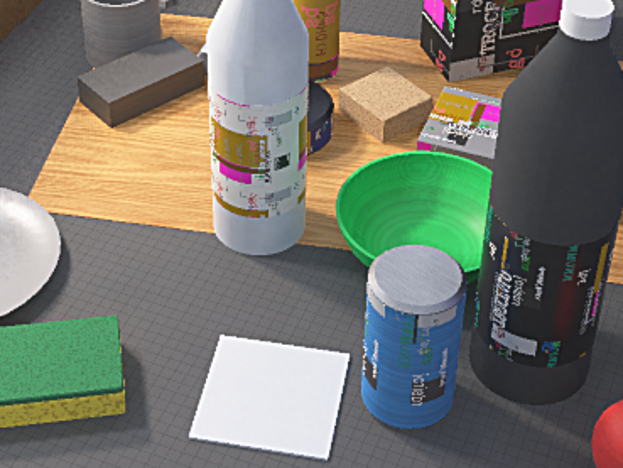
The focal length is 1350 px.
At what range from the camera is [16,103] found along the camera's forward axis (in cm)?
123.6

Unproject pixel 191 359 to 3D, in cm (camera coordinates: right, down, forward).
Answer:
(-8.9, 9.2, 100.8)

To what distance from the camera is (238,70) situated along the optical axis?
3.185ft

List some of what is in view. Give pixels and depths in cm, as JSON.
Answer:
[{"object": "bottle", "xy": [259, 93], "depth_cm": 98.2}]

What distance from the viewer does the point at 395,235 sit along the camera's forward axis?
110.5 centimetres

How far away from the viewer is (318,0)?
1200mm

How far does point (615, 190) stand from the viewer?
2.819 ft

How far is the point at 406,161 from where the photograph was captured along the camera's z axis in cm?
111.9

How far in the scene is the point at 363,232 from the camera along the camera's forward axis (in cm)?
109.5

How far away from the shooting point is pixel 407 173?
1123 millimetres
